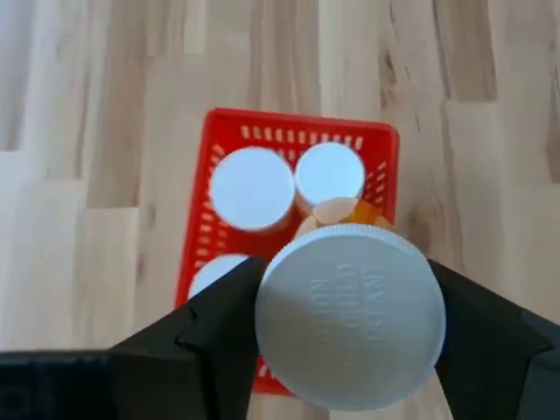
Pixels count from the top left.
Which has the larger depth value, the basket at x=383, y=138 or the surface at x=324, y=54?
surface at x=324, y=54

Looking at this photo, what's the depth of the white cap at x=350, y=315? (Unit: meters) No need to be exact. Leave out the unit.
0.09

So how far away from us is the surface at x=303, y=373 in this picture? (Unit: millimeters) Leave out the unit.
92

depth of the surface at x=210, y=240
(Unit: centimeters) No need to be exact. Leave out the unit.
23

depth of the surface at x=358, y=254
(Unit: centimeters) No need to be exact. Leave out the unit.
9

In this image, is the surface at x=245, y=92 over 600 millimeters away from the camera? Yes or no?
no

